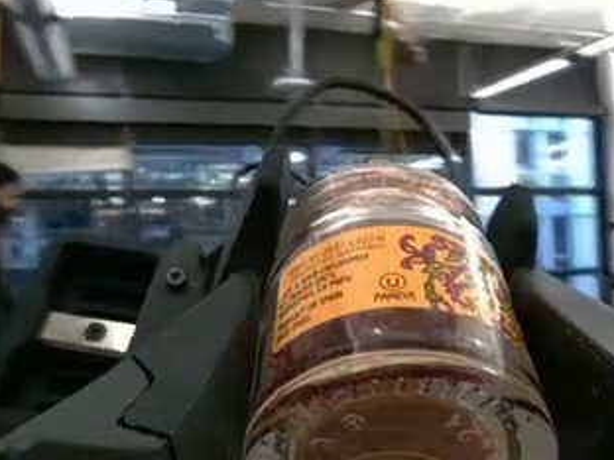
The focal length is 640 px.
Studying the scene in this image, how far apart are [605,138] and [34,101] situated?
12.768ft

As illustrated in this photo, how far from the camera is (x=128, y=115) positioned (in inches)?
166.57

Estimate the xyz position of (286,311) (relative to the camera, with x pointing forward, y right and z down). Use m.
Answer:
(0.091, -0.003, 0.011)

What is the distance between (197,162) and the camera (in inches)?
168.72

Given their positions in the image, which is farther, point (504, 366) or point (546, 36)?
point (546, 36)

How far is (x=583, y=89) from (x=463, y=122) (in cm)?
93.9

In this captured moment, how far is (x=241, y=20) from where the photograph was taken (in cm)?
431.9

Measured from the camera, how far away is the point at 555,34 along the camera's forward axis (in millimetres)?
4357

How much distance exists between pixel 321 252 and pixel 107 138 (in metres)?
4.38

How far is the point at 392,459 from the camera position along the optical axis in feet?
0.27

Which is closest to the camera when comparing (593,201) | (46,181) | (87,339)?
(87,339)

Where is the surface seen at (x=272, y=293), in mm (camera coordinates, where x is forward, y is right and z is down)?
(100, -5, 10)

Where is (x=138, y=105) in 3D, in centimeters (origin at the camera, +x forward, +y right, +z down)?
(424.2, -110.4, -82.7)

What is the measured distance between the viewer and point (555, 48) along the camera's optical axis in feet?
14.79

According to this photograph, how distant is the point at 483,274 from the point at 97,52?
4366 millimetres

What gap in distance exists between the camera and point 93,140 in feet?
13.85

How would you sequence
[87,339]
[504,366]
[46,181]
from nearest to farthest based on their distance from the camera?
[504,366] < [87,339] < [46,181]

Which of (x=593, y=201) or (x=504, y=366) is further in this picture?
(x=593, y=201)

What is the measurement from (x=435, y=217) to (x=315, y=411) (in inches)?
1.47

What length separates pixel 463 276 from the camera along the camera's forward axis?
89 millimetres

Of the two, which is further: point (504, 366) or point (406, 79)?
point (406, 79)

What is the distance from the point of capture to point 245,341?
0.09 m
